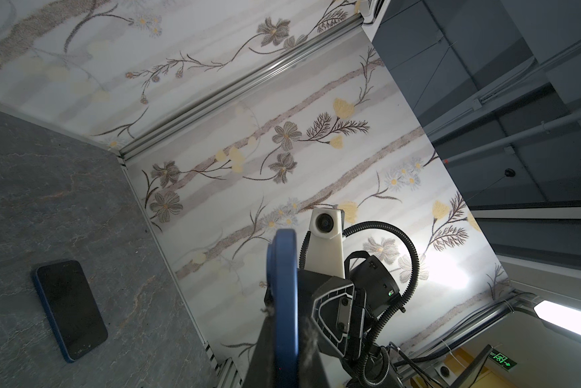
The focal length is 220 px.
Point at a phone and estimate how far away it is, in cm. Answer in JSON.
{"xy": [60, 282], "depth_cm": 36.3}
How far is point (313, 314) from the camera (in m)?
0.180
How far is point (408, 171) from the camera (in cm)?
77.3
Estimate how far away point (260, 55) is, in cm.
73.5
